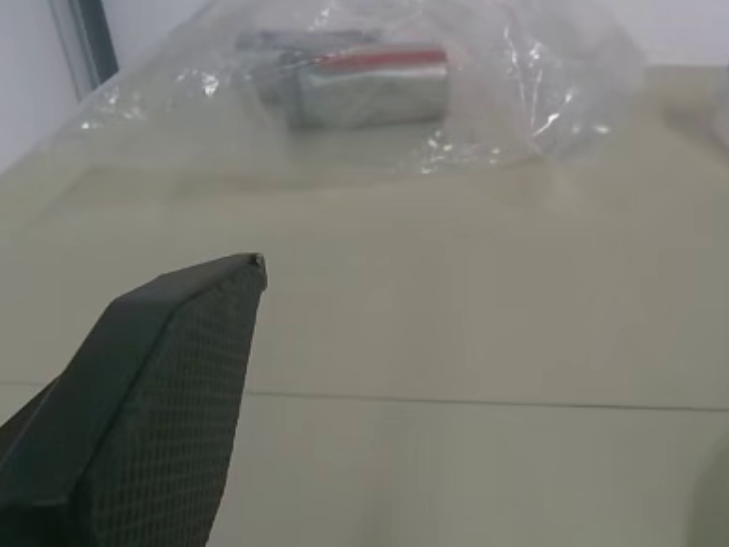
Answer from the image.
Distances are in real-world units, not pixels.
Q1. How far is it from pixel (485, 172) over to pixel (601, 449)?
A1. I get 23.9 centimetres.

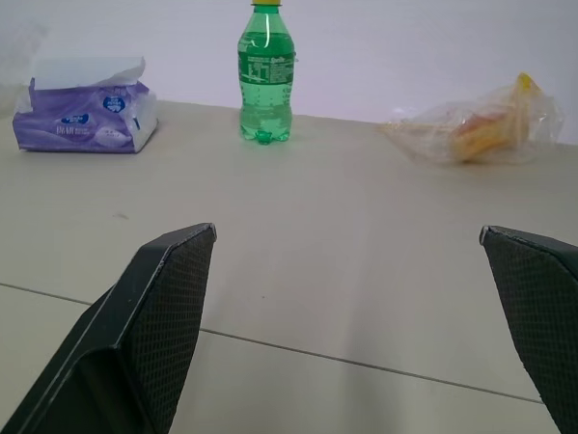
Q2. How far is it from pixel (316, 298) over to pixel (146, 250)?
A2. I get 16.3 centimetres.

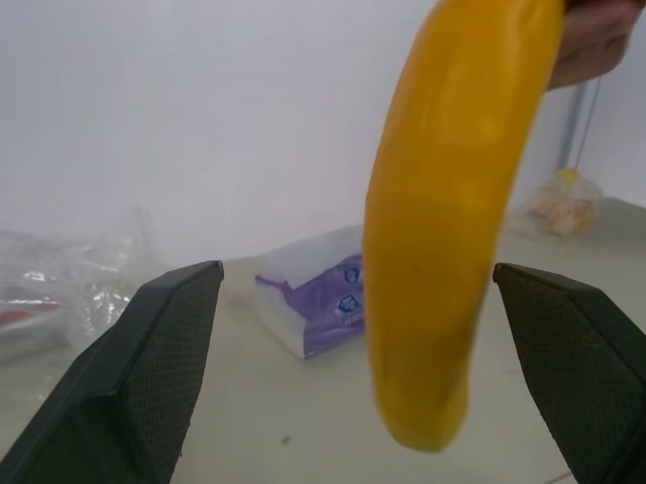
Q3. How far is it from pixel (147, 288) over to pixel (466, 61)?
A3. I get 7.6 centimetres.

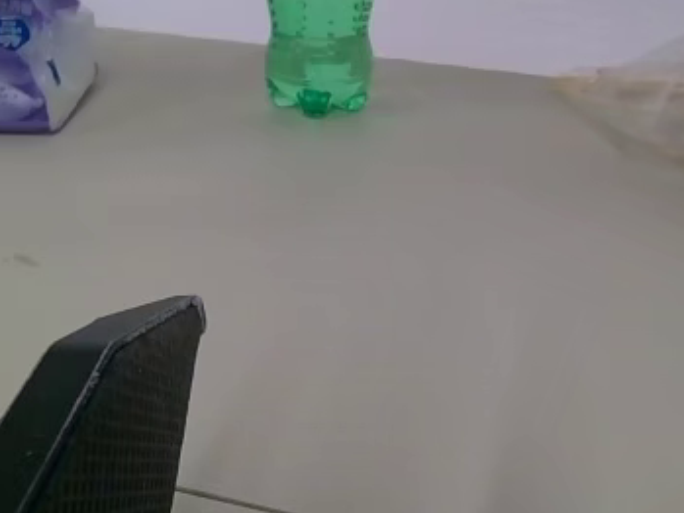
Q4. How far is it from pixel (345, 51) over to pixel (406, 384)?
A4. I get 27.3 centimetres.

